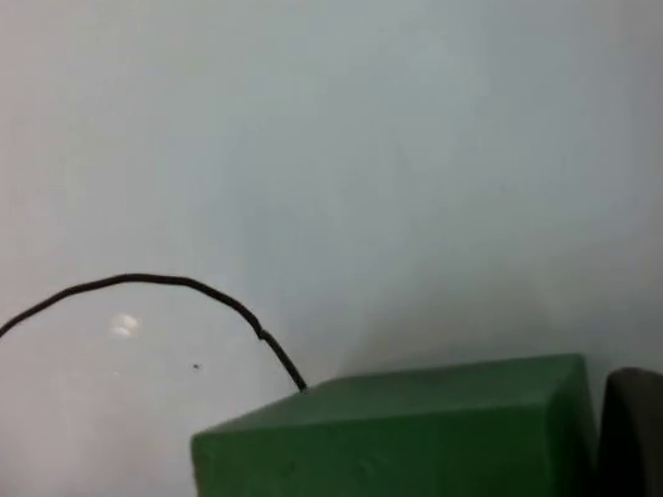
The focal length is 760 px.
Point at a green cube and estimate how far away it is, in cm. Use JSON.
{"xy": [502, 427], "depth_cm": 9.5}
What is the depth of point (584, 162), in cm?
14.5
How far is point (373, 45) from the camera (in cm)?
16.2
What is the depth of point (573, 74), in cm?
14.6
